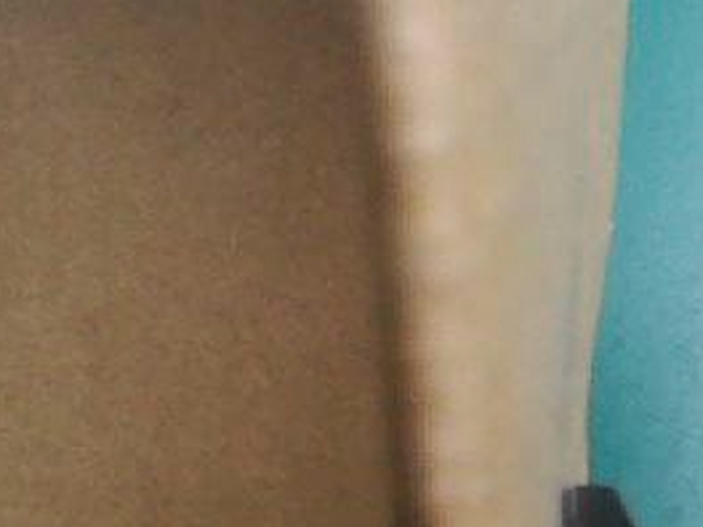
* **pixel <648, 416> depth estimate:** 309 millimetres
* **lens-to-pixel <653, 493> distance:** 303 millimetres
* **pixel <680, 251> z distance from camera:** 318 millimetres
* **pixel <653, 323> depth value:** 315 millimetres
